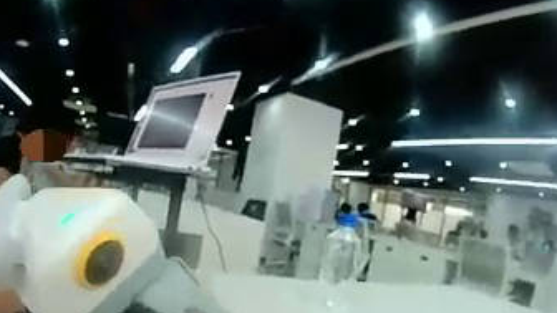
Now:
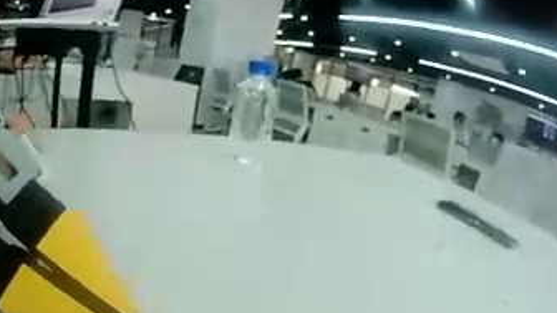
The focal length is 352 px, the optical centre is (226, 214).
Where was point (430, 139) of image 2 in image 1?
[486, 260]
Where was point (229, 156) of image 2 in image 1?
[319, 300]
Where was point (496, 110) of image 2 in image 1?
[546, 215]
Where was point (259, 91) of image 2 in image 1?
[347, 242]
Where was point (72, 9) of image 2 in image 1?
[162, 147]
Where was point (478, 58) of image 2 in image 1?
[525, 165]
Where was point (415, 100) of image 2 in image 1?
[468, 219]
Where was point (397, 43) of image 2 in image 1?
[447, 164]
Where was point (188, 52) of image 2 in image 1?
[249, 185]
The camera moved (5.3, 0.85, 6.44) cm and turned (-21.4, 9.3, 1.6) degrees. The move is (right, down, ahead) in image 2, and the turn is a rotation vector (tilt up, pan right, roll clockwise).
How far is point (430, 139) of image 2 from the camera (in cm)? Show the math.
In image 1: (486, 260)
Lens distortion: too large to triangulate
Estimated depth ≈ 201.9 cm
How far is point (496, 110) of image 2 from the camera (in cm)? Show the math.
In image 1: (546, 215)
Lens distortion: too large to triangulate
Estimated depth ≈ 401.9 cm
